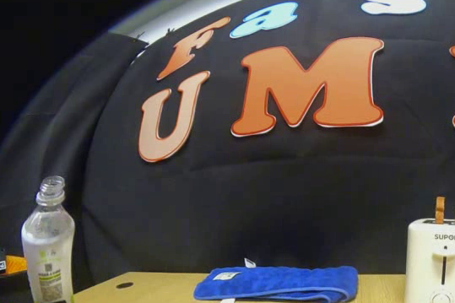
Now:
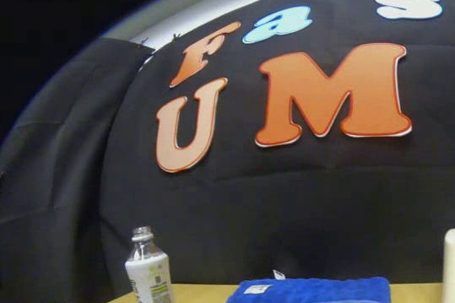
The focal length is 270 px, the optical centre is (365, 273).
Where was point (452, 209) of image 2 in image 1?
[423, 200]
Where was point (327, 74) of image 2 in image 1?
[304, 67]
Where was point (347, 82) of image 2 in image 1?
[323, 74]
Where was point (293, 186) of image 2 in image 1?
[265, 175]
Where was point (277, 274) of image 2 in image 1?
[248, 263]
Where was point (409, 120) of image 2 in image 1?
[381, 111]
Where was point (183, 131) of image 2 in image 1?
[165, 122]
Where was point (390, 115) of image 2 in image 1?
[362, 106]
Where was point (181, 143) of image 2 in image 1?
[162, 133]
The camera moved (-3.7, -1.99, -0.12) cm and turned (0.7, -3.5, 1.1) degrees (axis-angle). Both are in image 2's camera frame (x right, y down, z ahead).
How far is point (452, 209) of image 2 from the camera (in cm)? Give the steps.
Match in image 1: (423, 200)
Lens distortion: too large to triangulate
Depth ≈ 58.9 cm
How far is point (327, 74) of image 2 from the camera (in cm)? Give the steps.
Match in image 1: (304, 67)
Lens distortion: too large to triangulate
Depth ≈ 46.7 cm
